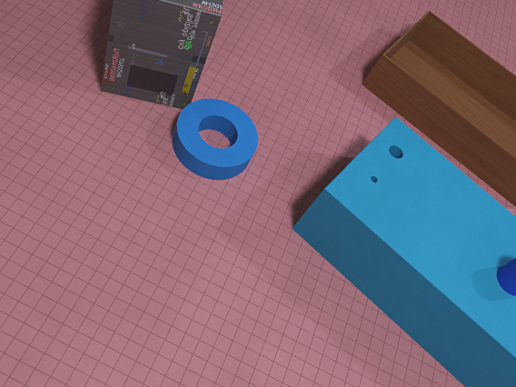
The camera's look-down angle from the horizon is 54 degrees.
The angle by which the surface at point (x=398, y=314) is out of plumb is 0 degrees.
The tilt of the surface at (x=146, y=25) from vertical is 0 degrees.
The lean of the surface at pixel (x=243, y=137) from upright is 90 degrees.
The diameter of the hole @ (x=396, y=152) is 1.2 cm.
